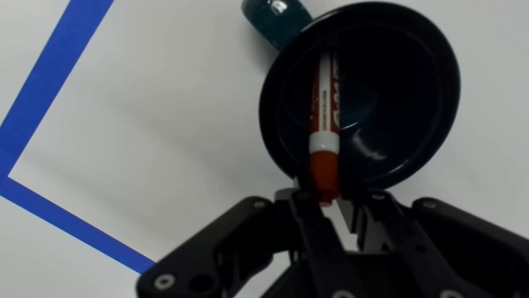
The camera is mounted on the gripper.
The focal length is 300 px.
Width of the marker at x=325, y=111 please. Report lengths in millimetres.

It measures about 16 mm.

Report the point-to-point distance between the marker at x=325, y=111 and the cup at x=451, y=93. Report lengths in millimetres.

Around 67 mm, point to point.

